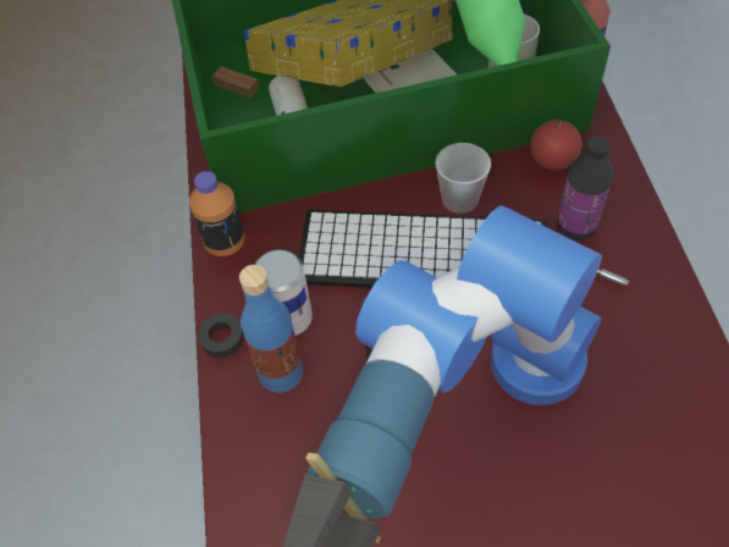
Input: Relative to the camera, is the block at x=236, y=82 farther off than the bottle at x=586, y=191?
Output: yes
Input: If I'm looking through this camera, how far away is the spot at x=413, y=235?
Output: ~3.9 ft
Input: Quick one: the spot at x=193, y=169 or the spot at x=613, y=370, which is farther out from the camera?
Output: the spot at x=193, y=169
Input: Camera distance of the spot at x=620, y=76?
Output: ~8.3 ft
